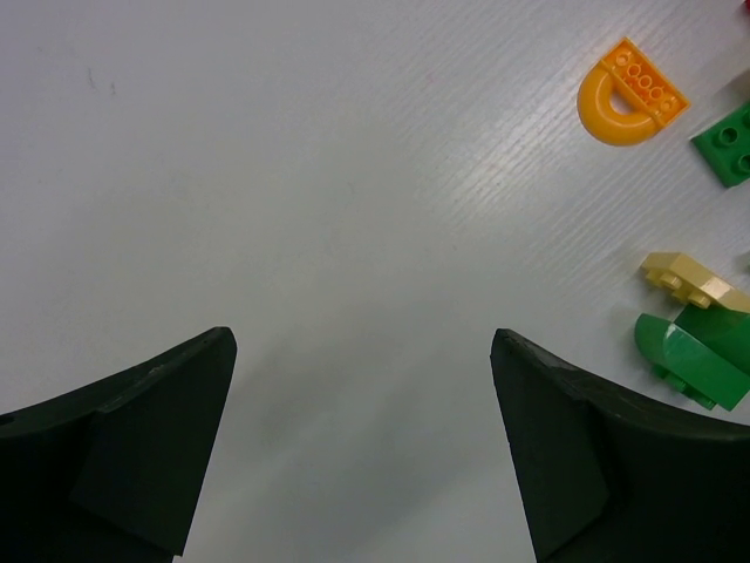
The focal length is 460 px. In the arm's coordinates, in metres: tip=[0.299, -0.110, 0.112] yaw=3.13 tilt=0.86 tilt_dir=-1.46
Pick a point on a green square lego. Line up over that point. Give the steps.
Green square lego: pixel (722, 143)
Spot straight below the gripper: (398, 309)
Error right in the image ≈ 0.162 m
Error up in the image ≈ 0.083 m
Image right, in the arm's axes = (cos(yaw), sin(yaw)) = (cos(3.13), sin(3.13)) = (-1.000, 0.012)
Image up, in the arm's axes = (-sin(yaw), cos(yaw)) = (-0.012, -1.000)
Move = error right × image right + error up × image up = 0.162 × (-1.000, 0.012) + 0.083 × (-0.012, -1.000) = (-0.163, -0.081) m
New position = tip + move = (0.299, -0.110) + (-0.163, -0.081) = (0.136, -0.191) m
Length of the move = √((-0.163)² + (-0.081)²) = 0.182 m
Lined up already (within 0.02 m)? 0.182 ≥ 0.02, so no
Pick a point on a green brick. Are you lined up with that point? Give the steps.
Green brick: pixel (681, 358)
Spot straight below the gripper: (398, 309)
Error right in the image ≈ 0.137 m
Error up in the image ≈ -0.020 m
Image right, in the arm's axes = (cos(yaw), sin(yaw)) = (cos(3.13), sin(3.13)) = (-1.000, 0.012)
Image up, in the arm's axes = (-sin(yaw), cos(yaw)) = (-0.012, -1.000)
Move = error right × image right + error up × image up = 0.137 × (-1.000, 0.012) + (-0.020) × (-0.012, -1.000) = (-0.137, 0.022) m
New position = tip + move = (0.299, -0.110) + (-0.137, 0.022) = (0.162, -0.088) m
Length of the move = √((-0.137)² + 0.022²) = 0.139 m
Lined up (within 0.02 m)? 0.139 ≥ 0.02, so no
